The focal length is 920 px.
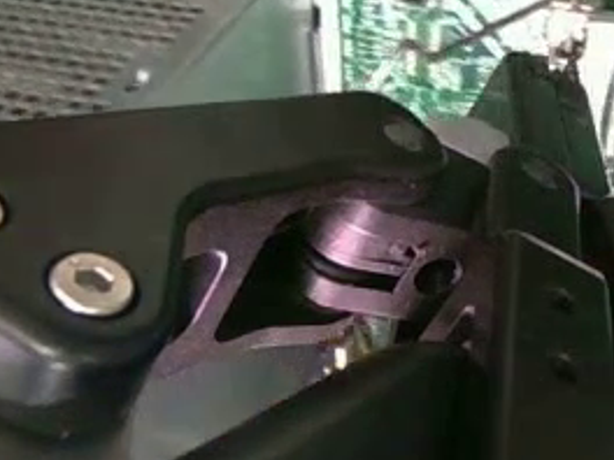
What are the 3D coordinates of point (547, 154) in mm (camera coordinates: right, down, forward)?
(35, -11, 132)

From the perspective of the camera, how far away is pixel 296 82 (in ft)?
0.775

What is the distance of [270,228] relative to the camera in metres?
0.103

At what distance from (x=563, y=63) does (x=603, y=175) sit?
7.4 cm

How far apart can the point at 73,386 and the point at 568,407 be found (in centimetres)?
3.9

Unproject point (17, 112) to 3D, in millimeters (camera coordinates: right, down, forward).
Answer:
(-50, -21, 170)

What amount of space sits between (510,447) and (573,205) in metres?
0.053

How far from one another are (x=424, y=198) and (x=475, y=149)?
0.019 m

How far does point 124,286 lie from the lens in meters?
0.076

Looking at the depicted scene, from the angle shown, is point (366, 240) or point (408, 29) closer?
point (366, 240)

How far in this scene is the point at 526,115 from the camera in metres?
0.138

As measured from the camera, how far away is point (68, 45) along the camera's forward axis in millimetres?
185

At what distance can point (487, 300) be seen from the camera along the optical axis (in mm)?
91

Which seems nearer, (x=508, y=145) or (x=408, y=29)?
(x=508, y=145)

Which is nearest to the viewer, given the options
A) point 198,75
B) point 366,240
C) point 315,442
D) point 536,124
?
point 315,442

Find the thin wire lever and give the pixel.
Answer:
[515, 17]

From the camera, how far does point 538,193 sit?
11.4 centimetres

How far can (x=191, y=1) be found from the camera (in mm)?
197
